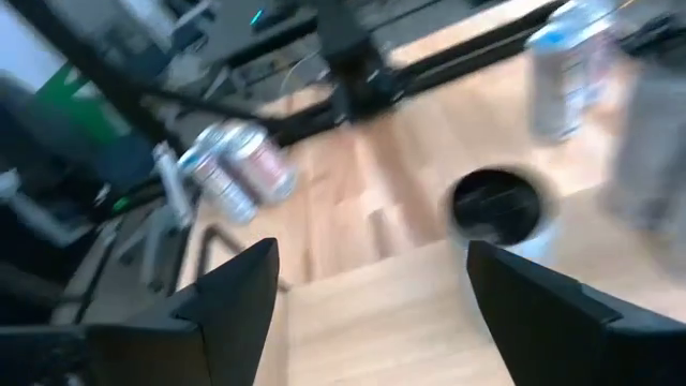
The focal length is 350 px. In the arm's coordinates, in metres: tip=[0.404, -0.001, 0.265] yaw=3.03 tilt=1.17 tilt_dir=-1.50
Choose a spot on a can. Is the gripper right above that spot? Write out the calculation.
Can: pixel (198, 162)
Spot straight below the gripper: below the picture
Gap right in the picture ≈ -0.289 m
Gap up in the picture ≈ 0.301 m
Picture right, in the arm's axes = (cos(yaw), sin(yaw)) = (cos(3.03), sin(3.03)) = (-0.994, 0.111)
Picture up, in the arm's axes = (-sin(yaw), cos(yaw)) = (-0.111, -0.994)
Move = gap right · picture right + gap up · picture up = -0.289 · (-0.994, 0.111) + 0.301 · (-0.111, -0.994) = (0.254, -0.331) m
Target = tip + move = (0.404, -0.001) + (0.254, -0.331) = (0.658, -0.332) m
Length of the move = √(0.254² + (-0.331)²) = 0.417 m
Lined up (within 0.02 m)? 0.417 ≥ 0.02, so no
